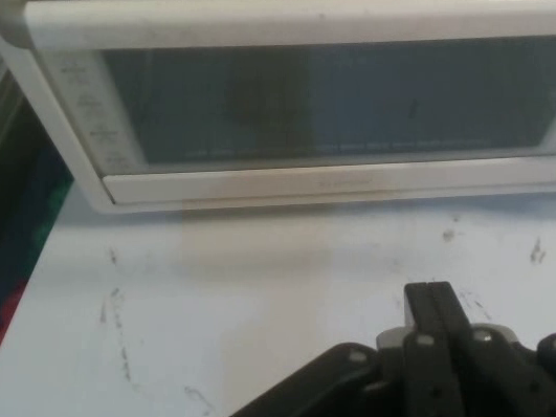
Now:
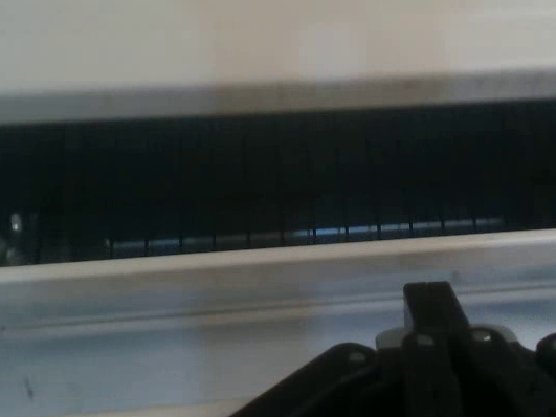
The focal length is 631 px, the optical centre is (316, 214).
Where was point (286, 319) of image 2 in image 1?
[318, 210]
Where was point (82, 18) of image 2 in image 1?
out of view
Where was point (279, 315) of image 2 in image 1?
[313, 205]
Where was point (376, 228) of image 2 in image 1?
[390, 146]
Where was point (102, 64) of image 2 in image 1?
out of view
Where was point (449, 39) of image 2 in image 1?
out of view
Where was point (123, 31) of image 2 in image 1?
out of view
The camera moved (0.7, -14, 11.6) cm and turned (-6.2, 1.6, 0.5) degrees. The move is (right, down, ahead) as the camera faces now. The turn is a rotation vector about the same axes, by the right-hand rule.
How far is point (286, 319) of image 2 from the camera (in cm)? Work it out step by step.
Match in image 1: (318, 210)
Lens distortion: small
Without the rotation = (318, 210) rotated by (6.2, -1.6, -0.5) degrees = (300, 141)
Parallax in y = 141 - 319 = -178 px
Pixels from centre = 141 - 214 = -73 px
Depth = (focal length * move down - pixels from centre * move ahead) / parallax = (631 * (-14) - (-73) * 11.6) / (-178) = (-8834 - (-846.8)) / (-178) = -7987.2 / (-178) = 44.9 cm
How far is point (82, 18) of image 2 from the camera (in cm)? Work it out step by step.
Match in image 1: out of view, so can't triangulate
Depth by eye ≈ 18.6 cm
